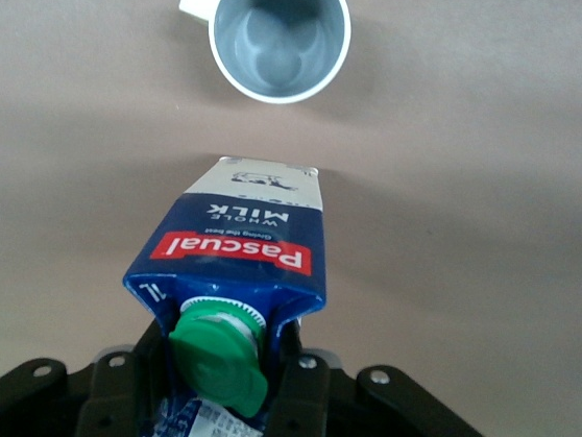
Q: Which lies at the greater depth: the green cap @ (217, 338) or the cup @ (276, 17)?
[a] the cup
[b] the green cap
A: [a]
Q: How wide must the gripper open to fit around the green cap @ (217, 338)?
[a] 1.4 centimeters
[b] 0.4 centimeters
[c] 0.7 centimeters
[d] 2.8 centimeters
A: [d]
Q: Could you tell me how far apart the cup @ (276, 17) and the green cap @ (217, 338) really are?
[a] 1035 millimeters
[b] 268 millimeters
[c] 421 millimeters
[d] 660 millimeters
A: [b]
